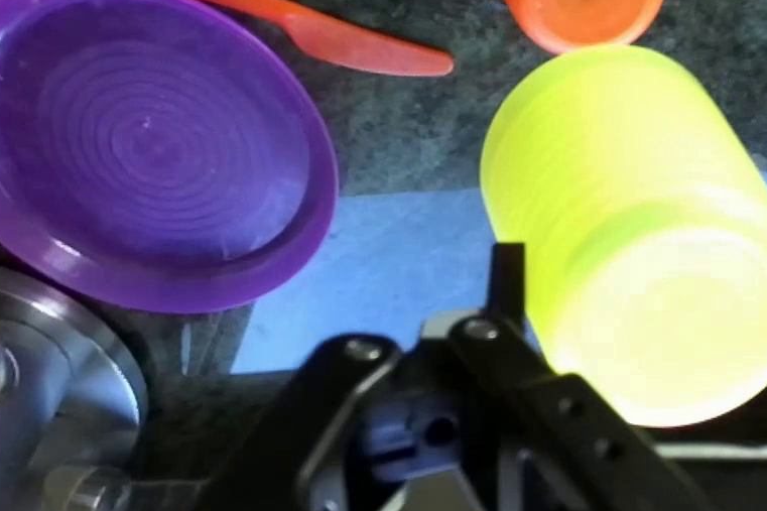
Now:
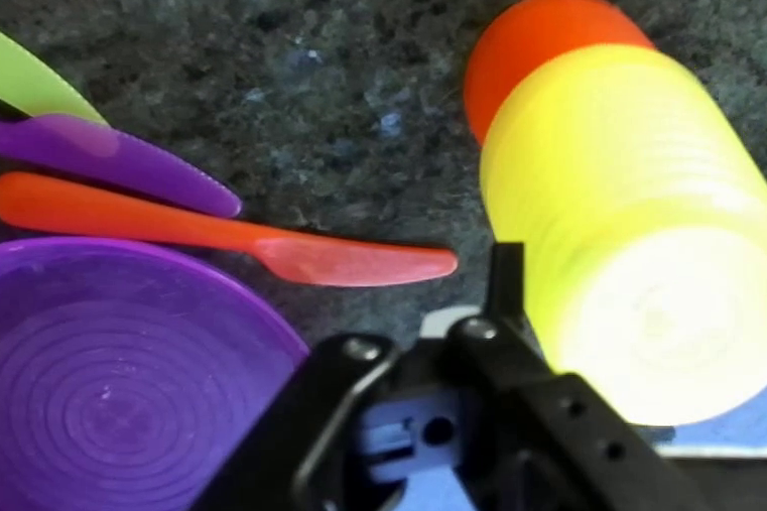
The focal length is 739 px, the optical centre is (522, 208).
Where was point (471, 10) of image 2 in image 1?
out of view
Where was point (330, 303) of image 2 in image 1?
[341, 82]
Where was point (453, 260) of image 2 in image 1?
[449, 63]
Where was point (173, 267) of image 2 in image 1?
[214, 24]
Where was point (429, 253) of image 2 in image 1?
[431, 53]
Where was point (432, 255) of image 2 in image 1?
[433, 55]
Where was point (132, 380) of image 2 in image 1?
[169, 116]
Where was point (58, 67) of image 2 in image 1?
out of view
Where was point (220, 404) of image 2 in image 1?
[239, 150]
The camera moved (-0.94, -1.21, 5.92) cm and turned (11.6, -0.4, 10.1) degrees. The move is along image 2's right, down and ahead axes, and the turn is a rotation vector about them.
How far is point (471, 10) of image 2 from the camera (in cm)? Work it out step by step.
In image 1: out of view, so can't triangulate
Estimated depth ≈ 27.5 cm
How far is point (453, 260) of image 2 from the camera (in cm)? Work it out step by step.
In image 1: (449, 63)
Lens distortion: small
Corrected for the turn = (449, 63) rotated by (-11.6, 0.4, -10.1) degrees = (445, 228)
Disparity in y = 228 − 260 = -32 px
Pixels from centre = 228 − 208 = 20 px
Depth = (focal length × move down − pixels from centre × move ahead) / disparity = (739 × (-1.21) − 20 × 5.92) / (-32) = (-894.19 − 118.4) / (-32) = -1012.59 / (-32) = 31.6 cm
